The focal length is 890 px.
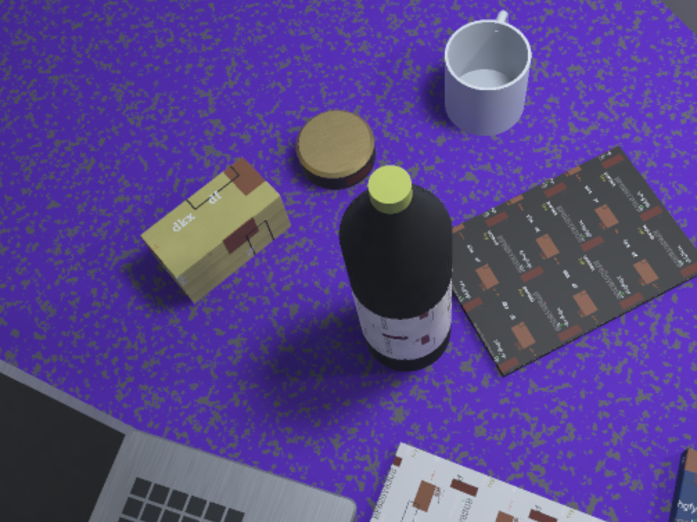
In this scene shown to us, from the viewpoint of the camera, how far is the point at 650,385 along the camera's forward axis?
85.3 centimetres

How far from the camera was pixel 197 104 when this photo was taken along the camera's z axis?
3.384 ft

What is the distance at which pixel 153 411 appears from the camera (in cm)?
89.2

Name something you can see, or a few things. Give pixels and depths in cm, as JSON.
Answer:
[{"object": "box", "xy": [218, 229], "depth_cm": 88.3}, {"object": "book", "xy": [567, 259], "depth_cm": 90.0}, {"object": "can", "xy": [336, 150], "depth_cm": 94.9}]

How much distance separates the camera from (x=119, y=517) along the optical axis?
84.3 cm

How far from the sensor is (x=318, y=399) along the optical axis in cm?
88.0

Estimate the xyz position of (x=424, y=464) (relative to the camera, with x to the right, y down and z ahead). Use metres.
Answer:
(0.071, 0.189, 0.833)

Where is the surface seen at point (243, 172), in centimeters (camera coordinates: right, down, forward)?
(-10.7, -9.0, 90.6)

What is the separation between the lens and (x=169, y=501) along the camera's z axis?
2.764 feet

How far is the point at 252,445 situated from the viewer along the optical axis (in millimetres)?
869

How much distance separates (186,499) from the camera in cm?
84.2

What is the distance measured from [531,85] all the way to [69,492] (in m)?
0.64
